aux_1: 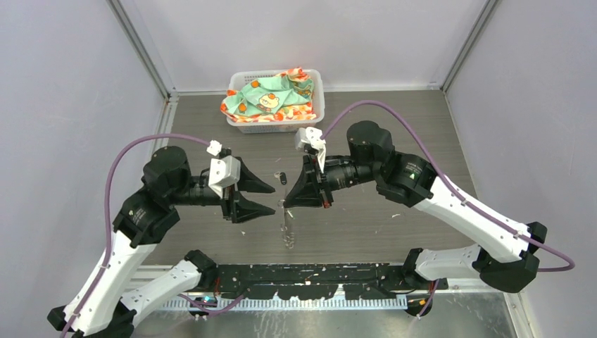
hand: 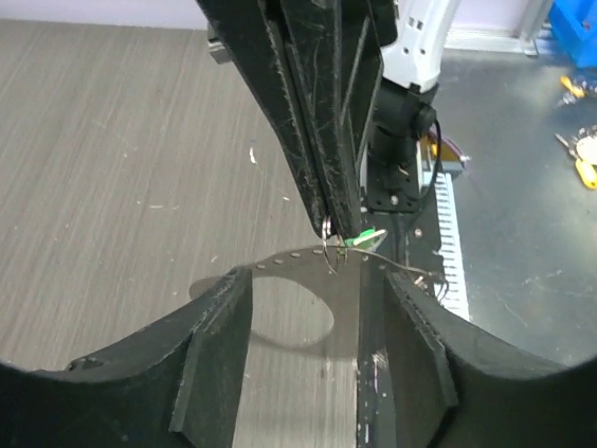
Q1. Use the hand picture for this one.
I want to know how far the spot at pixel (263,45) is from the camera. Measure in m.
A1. 0.135 meters

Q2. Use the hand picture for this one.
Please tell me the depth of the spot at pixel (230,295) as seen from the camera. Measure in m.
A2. 0.118 meters

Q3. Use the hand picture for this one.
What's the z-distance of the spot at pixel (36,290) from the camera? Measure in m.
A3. 0.550 meters

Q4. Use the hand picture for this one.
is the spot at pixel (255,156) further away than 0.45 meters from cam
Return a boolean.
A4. true

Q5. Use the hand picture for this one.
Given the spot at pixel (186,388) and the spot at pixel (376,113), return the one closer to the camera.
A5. the spot at pixel (186,388)

